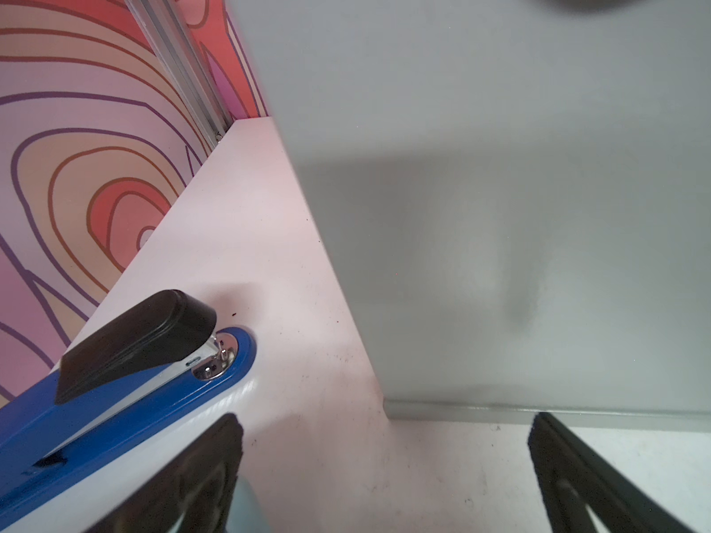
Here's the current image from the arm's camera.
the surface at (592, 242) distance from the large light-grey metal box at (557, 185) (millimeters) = 17
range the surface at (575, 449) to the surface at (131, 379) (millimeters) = 189
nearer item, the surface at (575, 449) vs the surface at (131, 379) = surface at (575, 449)
